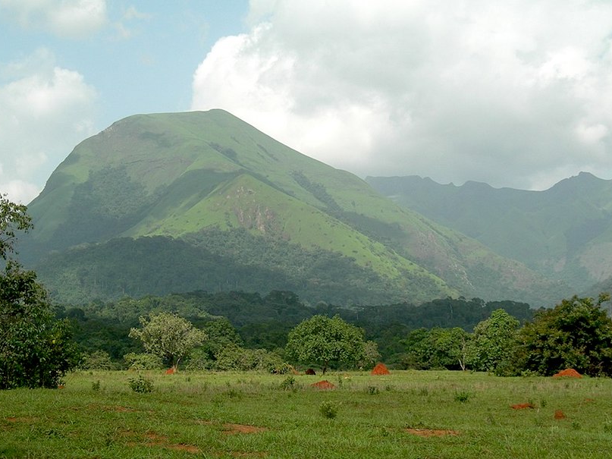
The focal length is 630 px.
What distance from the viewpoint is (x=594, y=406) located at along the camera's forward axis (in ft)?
106

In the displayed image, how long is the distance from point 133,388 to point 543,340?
40.5 meters

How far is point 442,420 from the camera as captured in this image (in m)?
26.7

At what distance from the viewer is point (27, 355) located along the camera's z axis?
108 ft

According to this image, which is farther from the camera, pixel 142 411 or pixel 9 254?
pixel 9 254

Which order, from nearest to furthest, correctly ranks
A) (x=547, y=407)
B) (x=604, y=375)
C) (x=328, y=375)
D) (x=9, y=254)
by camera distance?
(x=547, y=407) < (x=9, y=254) < (x=604, y=375) < (x=328, y=375)

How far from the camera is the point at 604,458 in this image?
1736 centimetres

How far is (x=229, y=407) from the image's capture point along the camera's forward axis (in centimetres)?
2981

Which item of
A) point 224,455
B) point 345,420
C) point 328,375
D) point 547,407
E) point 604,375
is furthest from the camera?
point 328,375

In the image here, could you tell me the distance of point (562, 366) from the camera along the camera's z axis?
188 ft

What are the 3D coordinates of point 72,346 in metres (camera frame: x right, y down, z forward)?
(-13.25, 6.63, 35.81)

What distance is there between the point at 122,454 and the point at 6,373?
1791 cm

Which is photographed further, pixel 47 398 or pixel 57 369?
pixel 57 369

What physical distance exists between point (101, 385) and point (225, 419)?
22789mm

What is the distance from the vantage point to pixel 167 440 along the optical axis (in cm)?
1936

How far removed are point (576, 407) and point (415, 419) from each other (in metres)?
10.7

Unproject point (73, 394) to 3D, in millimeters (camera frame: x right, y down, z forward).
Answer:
(-10859, 7739, 29546)

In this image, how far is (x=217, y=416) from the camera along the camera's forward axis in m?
24.7

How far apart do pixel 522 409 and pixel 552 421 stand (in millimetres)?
4310

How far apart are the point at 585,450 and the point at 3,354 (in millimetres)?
27161

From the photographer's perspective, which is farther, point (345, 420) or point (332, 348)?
point (332, 348)

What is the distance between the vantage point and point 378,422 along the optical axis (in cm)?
2516

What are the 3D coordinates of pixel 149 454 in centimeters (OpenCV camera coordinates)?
(-422, 608, 1703)
